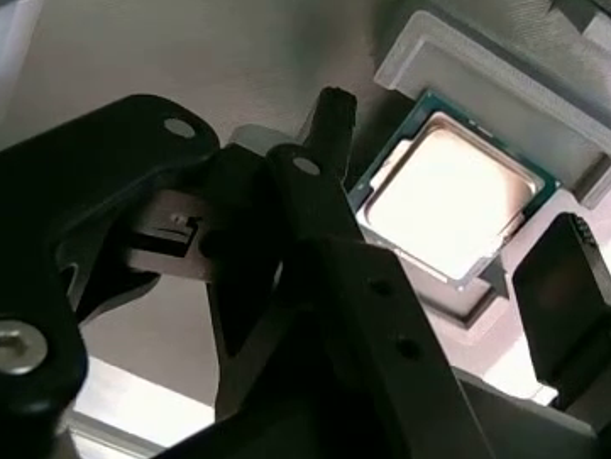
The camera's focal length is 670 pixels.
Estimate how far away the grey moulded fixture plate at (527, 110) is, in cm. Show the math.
True span ≈ 1.6 cm
Edge pixels: (492, 134), (532, 67)
Span in pixels = √((532 - 492)² + (134 - 67)²) = 78 px
Depth = focal length · true span / span in pixels = 670 · 1.6 / 78 = 13.7 cm
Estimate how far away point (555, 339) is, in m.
0.133
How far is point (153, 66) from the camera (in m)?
0.148
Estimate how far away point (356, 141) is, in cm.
15.6
